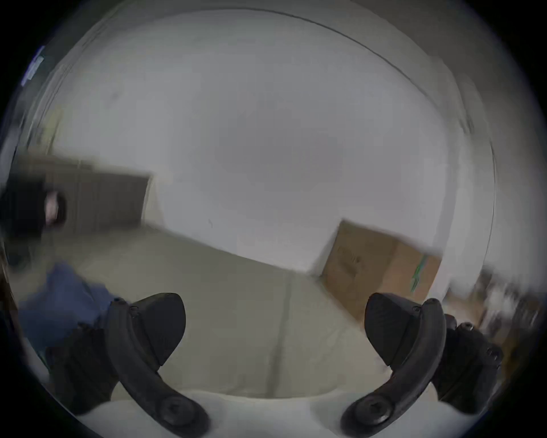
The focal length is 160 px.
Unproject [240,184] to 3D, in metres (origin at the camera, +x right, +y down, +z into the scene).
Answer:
(-0.219, -0.234, 1.050)

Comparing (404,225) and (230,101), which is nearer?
(230,101)

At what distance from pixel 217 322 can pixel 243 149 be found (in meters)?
1.00

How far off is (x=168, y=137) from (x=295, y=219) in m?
1.16

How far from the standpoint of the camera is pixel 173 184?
1.03 m

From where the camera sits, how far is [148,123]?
959 mm

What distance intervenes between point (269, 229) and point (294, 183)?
1.160 ft

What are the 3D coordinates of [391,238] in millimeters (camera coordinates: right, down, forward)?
(549, 88, 618)

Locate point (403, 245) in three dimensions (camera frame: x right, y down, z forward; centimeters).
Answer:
(58.1, 11.8, 56.3)

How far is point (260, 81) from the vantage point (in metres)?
0.96

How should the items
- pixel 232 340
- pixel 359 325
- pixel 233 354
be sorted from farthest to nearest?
pixel 359 325 → pixel 232 340 → pixel 233 354

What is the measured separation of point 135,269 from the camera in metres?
0.55

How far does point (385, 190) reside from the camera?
3.525 ft

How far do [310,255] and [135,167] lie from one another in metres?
1.61

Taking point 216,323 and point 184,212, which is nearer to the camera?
point 216,323

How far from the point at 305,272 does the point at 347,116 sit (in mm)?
1231

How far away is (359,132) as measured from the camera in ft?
3.35

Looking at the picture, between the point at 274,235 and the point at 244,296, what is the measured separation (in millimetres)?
515

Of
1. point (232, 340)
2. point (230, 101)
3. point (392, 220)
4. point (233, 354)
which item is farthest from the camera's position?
point (392, 220)

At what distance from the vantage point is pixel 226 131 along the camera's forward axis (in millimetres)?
1006

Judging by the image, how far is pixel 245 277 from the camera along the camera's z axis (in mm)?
835

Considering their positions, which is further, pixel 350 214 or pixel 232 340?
pixel 350 214

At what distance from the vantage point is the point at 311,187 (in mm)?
1068
